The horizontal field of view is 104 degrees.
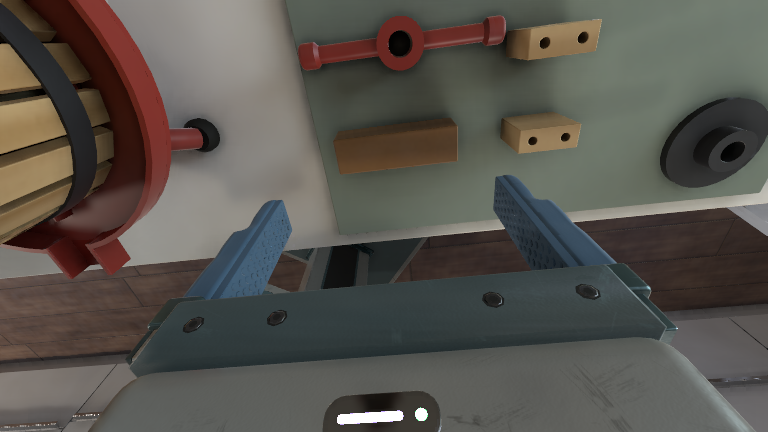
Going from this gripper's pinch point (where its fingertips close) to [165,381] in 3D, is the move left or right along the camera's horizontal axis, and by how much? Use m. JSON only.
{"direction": "left", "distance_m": 0.046}

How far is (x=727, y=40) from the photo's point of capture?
0.766ft

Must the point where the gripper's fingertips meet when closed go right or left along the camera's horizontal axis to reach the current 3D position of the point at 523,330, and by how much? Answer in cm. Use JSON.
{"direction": "right", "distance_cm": 2.5}

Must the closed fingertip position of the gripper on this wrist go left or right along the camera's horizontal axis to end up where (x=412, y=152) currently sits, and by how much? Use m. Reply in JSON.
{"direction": "right", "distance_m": 0.021}

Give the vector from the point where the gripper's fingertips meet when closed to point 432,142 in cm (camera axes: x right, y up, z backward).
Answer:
(3.6, 5.3, -8.0)

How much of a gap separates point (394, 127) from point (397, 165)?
0.106 ft

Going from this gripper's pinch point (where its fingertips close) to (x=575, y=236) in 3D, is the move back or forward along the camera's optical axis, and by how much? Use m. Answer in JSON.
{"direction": "back", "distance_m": 0.059}

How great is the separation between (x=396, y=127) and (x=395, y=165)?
32 mm

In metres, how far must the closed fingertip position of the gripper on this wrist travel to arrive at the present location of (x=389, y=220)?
0.152

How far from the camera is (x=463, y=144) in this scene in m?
0.275

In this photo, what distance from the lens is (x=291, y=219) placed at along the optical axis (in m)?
0.326

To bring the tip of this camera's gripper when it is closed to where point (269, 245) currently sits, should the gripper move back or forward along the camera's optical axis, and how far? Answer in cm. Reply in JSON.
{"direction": "back", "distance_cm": 2.3}

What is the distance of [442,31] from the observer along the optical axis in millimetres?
217

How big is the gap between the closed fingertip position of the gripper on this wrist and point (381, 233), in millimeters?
173

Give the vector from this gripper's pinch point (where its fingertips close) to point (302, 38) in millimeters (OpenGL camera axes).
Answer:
(-65, 130, -70)

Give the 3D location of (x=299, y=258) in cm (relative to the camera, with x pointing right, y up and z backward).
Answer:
(-27.3, -13.7, -98.3)

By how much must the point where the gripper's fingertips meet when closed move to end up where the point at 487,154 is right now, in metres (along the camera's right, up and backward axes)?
(0.093, 0.050, -0.116)

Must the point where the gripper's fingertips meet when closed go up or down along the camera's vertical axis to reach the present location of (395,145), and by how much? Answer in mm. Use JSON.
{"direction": "up", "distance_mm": 51}

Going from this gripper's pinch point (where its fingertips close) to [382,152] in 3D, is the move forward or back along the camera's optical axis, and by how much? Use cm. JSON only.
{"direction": "forward", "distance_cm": 8.5}

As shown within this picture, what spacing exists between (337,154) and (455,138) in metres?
0.096
